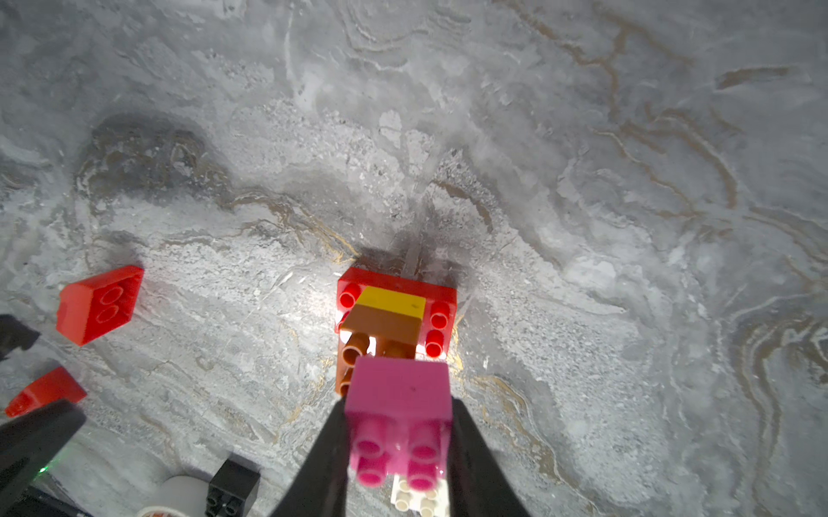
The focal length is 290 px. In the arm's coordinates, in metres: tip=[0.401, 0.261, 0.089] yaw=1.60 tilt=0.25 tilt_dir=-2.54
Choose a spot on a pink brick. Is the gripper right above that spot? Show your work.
Pink brick: at (398, 389)
Going straight down, the gripper lands at: (403, 417)
Gap right in the picture ~ -0.002 m
Gap up in the picture ~ 0.011 m
Picture right, in the arm's axes = (cos(yaw), sin(yaw)) = (cos(1.60), sin(1.60)) = (-0.029, 1.000)
Picture up, in the arm's axes = (-sin(yaw), cos(yaw)) = (-1.000, -0.029)
Move = gap right * picture right + gap up * picture up = -0.002 * (-0.029, 1.000) + 0.011 * (-1.000, -0.029) = (-0.011, -0.002) m
New position = tip + move = (0.401, 0.261) + (-0.011, -0.002) = (0.390, 0.259) m
Length of the move = sqrt((-0.011)**2 + (-0.002)**2) = 0.011 m
Lined up (within 0.02 m)? 0.011 < 0.02, so yes
